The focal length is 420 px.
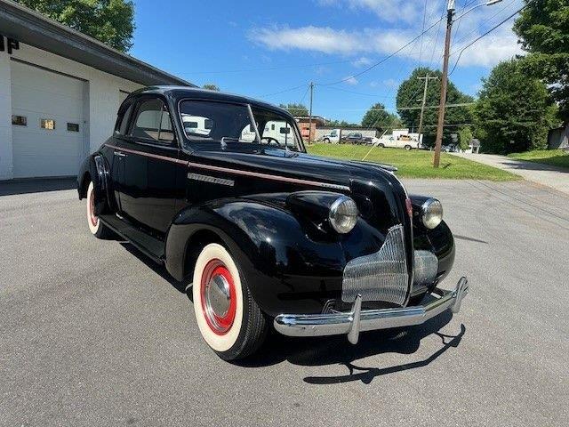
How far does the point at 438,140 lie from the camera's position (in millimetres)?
19953

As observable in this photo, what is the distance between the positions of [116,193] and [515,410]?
4088 mm

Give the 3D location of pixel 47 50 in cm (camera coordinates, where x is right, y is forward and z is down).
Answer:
(-623, 1117, -429)

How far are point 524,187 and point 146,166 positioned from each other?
15.1m

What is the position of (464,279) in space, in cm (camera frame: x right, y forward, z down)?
(122, 288, 45)

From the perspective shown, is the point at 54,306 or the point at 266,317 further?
the point at 54,306

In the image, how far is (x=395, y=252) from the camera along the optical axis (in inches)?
104

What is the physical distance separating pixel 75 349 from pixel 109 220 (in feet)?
7.10

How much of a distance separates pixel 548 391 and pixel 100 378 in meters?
2.63

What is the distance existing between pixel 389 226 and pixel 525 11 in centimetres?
2406

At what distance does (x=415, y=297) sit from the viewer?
9.49 feet

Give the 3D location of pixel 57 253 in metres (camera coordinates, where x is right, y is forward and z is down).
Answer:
(-2.48, 4.64, 0.43)

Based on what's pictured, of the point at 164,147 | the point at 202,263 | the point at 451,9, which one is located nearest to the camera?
the point at 202,263

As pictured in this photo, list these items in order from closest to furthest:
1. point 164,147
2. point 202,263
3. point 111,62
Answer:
point 202,263 < point 164,147 < point 111,62

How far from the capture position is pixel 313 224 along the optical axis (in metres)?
2.54

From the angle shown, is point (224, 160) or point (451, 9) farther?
point (451, 9)

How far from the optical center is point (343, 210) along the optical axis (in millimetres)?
2469

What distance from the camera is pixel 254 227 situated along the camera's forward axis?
2490 mm

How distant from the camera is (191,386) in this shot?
2383 mm

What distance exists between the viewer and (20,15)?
28.1 ft

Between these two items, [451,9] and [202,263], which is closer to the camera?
[202,263]

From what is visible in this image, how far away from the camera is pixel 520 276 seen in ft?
16.2

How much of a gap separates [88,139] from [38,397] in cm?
1237
